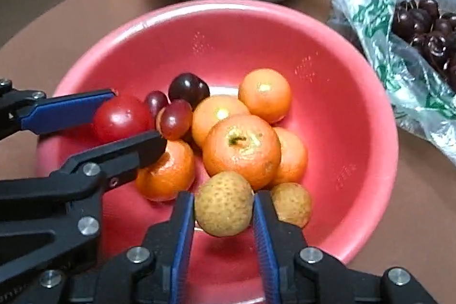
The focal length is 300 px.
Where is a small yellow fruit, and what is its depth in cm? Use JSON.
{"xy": [225, 196], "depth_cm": 11.2}
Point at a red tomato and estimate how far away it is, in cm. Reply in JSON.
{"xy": [123, 116], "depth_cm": 14.3}
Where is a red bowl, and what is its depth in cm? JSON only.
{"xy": [340, 114], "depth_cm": 16.5}
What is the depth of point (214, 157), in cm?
13.8
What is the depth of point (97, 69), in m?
0.179
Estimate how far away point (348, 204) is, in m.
0.120
